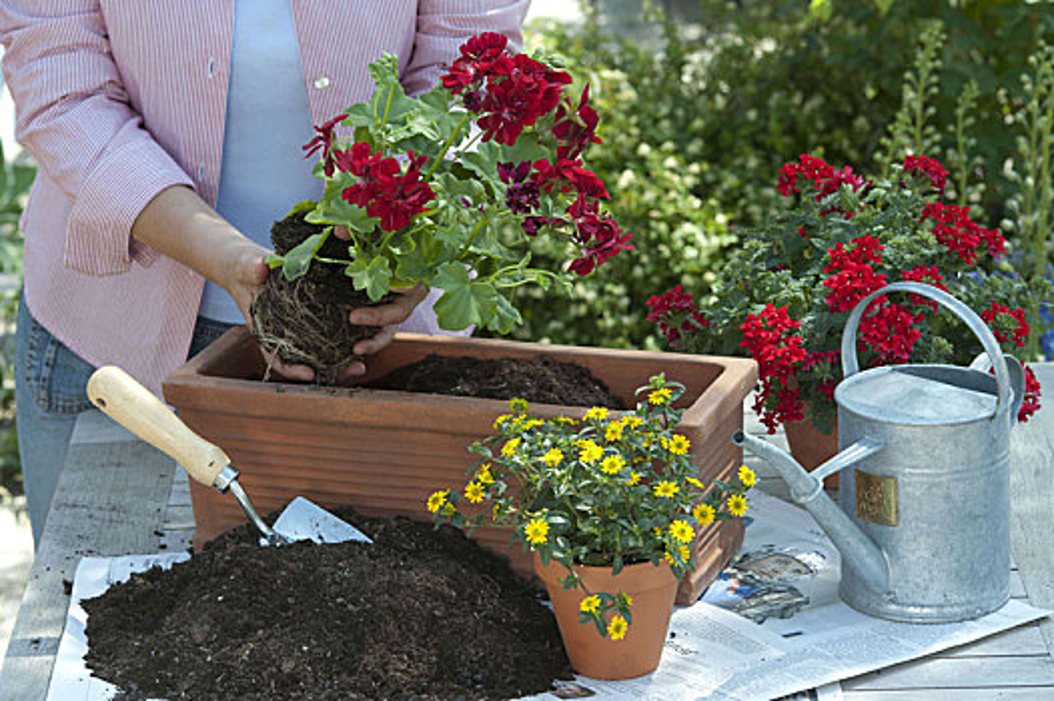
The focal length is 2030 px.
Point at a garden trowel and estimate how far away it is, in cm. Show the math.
Location: (207, 459)
Endpoints: (91, 379), (369, 541)
Apparent size = √((369 − 91)² + (541 − 379)²) = 322 px
Real size ≈ 27.4 cm
Depth = focal length × real size ÷ apparent size = 2030 × 27.4 ÷ 322 = 172.7 cm
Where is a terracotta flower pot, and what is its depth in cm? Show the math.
Location: (425, 433)
Endpoints: (181, 417), (742, 425)
Apparent size = √((742 − 181)² + (425 − 417)²) = 561 px
Real size ≈ 48.4 cm
Depth = focal length × real size ÷ apparent size = 2030 × 48.4 ÷ 561 = 175.1 cm
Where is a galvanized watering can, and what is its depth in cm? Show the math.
Location: (916, 479)
Endpoints: (916, 619), (920, 287)
Apparent size = √((920 − 916)² + (619 − 287)²) = 332 px
Real size ≈ 27.1 cm
Depth = focal length × real size ÷ apparent size = 2030 × 27.1 ÷ 332 = 165.7 cm
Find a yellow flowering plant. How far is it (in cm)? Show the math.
Location: (596, 491)
Endpoints: (431, 495), (744, 499)
Apparent size = √((744 − 431)² + (499 − 495)²) = 313 px
Real size ≈ 24.3 cm
Depth = focal length × real size ÷ apparent size = 2030 × 24.3 ÷ 313 = 157.6 cm
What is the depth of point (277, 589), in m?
1.62
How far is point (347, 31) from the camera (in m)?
1.97
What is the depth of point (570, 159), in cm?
167.7
